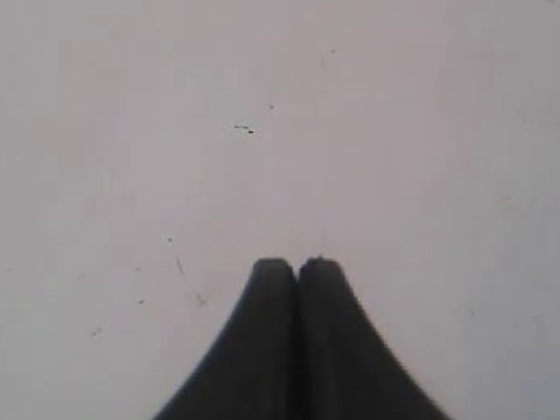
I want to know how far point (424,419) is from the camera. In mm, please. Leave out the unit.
79

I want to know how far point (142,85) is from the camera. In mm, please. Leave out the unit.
313

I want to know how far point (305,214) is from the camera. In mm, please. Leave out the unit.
260

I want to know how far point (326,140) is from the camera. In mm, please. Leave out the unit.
282

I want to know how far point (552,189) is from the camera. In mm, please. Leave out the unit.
256

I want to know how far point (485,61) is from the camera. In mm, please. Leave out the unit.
303

